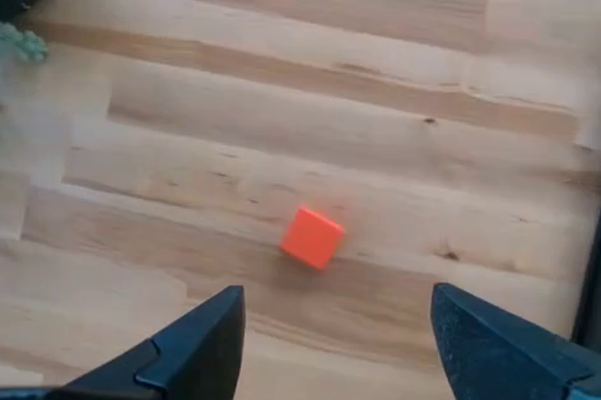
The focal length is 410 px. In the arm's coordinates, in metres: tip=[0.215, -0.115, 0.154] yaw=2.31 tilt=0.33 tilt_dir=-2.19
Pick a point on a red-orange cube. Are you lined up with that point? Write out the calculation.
Red-orange cube: at (311, 242)
Spot straight below the gripper: (337, 251)
Offset right in the picture ≈ -0.016 m
Offset up in the picture ≈ 0.005 m
Picture right, in the arm's axes = (cos(yaw), sin(yaw)) = (cos(2.31), sin(2.31)) = (-0.674, 0.739)
Picture up, in the arm's axes = (-sin(yaw), cos(yaw)) = (-0.739, -0.674)
Move = offset right · picture right + offset up · picture up = -0.016 · (-0.674, 0.739) + 0.005 · (-0.739, -0.674) = (0.007, -0.015) m
Goal = tip + move = (0.215, -0.115) + (0.007, -0.015) = (0.222, -0.130) m
Distance to move = √(0.007² + (-0.015)²) = 0.017 m
Lined up (within 0.02 m)? 0.017 < 0.02, so yes
